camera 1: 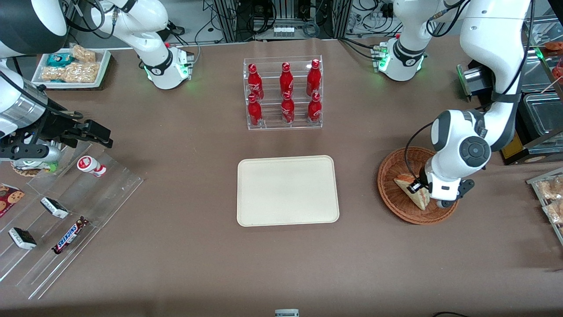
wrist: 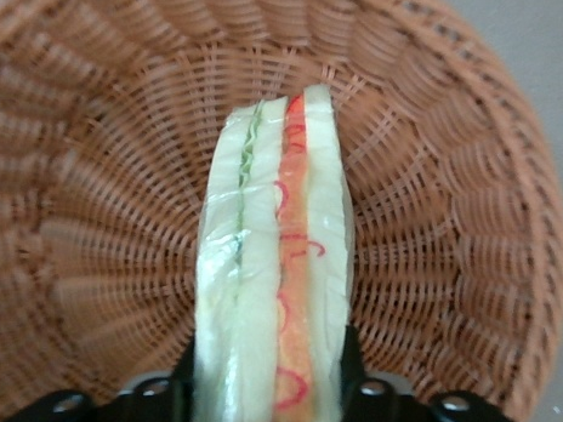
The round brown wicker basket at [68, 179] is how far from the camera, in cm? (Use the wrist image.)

25.0

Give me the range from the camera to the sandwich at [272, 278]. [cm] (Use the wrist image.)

14.7

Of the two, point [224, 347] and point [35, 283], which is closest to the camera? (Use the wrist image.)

point [224, 347]

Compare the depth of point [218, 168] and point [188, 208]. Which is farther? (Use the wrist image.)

point [188, 208]

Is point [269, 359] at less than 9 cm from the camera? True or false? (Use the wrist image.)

false

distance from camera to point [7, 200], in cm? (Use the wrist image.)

24.3

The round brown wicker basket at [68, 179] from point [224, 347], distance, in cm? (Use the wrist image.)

15.4

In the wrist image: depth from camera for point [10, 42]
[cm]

20.0

